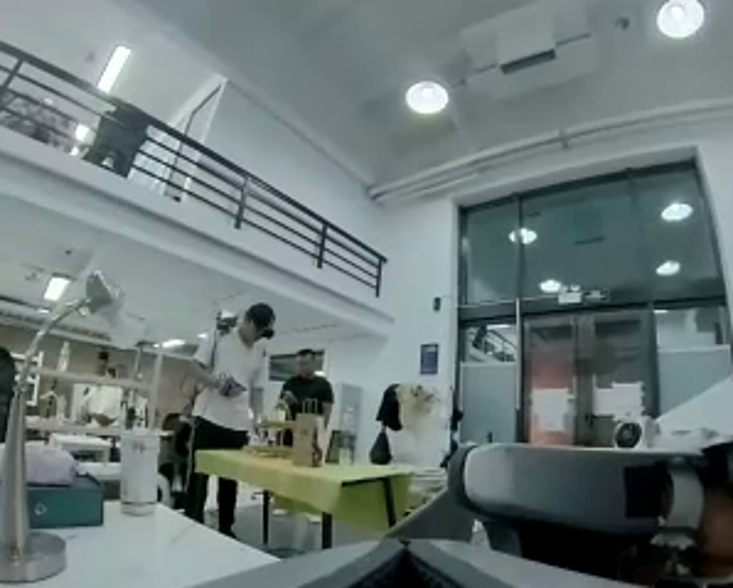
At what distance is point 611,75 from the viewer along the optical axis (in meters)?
3.782

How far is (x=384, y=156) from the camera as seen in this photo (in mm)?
6238

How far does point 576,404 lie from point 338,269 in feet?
11.939

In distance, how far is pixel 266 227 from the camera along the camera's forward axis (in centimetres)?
453.1

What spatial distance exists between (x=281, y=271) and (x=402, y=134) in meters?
3.181

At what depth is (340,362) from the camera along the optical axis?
6.014m

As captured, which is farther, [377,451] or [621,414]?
[377,451]

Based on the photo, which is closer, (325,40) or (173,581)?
(173,581)

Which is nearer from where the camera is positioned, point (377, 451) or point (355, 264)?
point (377, 451)

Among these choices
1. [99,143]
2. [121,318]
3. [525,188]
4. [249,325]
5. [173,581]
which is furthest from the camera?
[525,188]

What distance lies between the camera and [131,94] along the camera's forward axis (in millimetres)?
5130

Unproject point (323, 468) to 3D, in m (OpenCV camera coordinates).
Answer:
(-0.234, 0.886, 1.760)

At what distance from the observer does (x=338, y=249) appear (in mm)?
5421

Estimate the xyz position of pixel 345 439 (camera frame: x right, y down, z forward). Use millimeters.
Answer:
(-127, 813, 1985)

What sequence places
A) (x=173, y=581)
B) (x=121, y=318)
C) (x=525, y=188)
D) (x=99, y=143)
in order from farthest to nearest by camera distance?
(x=525, y=188)
(x=99, y=143)
(x=121, y=318)
(x=173, y=581)

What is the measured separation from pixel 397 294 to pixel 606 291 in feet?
9.798

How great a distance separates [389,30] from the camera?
433.5 cm

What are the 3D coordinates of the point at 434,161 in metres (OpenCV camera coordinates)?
(1.018, -2.085, 5.697)

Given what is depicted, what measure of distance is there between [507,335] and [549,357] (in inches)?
25.69

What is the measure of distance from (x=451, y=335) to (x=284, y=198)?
2855 mm

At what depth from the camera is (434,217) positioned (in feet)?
19.059

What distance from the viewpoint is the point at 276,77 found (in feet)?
15.472

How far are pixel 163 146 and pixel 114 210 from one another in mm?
1005
